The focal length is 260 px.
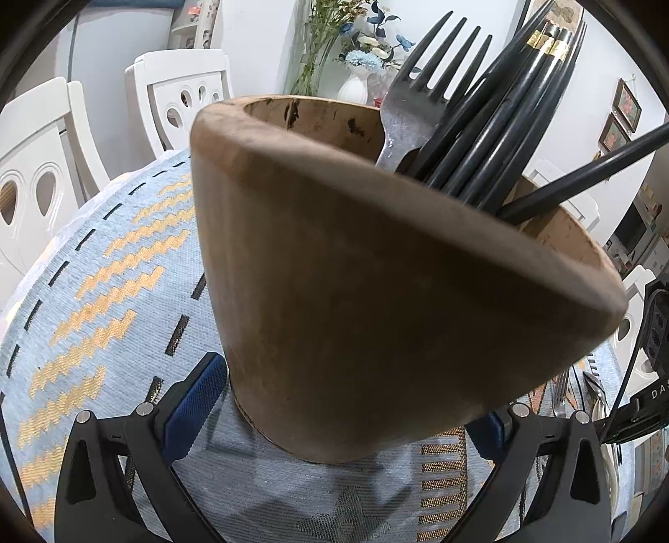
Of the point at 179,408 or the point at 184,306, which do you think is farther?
the point at 184,306

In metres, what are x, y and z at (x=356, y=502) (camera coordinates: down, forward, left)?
(0.098, 0.083, -0.011)

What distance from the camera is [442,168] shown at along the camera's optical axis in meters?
0.07

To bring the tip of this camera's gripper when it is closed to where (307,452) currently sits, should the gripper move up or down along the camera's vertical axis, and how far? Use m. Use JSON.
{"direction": "down", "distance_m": 0.031}

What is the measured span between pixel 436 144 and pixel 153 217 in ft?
0.70

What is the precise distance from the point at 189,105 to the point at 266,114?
518 mm

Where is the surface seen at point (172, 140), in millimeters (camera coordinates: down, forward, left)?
(-249, 340, 278)

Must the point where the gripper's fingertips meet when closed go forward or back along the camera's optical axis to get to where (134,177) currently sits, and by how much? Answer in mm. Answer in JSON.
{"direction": "forward", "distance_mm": 73}

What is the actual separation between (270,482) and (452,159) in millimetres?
137

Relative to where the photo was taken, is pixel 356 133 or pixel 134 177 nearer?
pixel 356 133

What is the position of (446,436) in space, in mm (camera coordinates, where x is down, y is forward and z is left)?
(85, 112, -64)

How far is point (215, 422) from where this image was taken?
96 millimetres

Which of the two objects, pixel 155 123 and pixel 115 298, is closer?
pixel 115 298

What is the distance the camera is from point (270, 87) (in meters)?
0.56

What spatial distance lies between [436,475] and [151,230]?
25.1 cm

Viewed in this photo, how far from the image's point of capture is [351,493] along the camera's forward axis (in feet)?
0.28

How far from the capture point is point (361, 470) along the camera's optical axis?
0.311 feet

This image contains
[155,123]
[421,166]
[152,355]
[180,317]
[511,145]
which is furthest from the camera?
[155,123]

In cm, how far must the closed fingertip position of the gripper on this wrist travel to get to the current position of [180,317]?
9.0

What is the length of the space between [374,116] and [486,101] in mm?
38

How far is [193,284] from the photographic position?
5.95 inches

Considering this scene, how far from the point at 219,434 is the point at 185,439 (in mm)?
33

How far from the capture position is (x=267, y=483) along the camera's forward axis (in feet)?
0.27

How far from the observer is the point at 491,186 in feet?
0.18

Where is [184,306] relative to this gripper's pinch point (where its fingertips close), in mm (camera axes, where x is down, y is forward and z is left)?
(-19, 9, 89)

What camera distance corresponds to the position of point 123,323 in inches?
4.53

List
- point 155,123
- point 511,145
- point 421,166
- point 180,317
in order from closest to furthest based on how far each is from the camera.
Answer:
1. point 511,145
2. point 421,166
3. point 180,317
4. point 155,123
